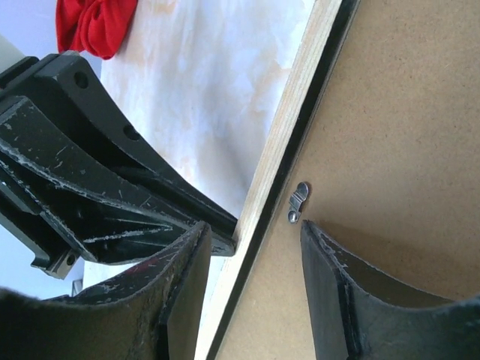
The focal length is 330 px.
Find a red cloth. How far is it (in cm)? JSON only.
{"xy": [91, 20], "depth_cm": 34.7}
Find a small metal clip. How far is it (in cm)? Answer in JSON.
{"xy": [298, 198], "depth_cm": 15.5}
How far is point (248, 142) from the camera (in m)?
0.201
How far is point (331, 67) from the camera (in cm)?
13.9
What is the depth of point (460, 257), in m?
0.100
